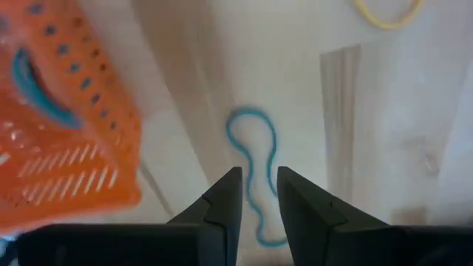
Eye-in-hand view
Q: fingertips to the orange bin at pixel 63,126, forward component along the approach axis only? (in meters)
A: 0.046 meters
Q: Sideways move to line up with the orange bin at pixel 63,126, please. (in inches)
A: Left 4.7 inches
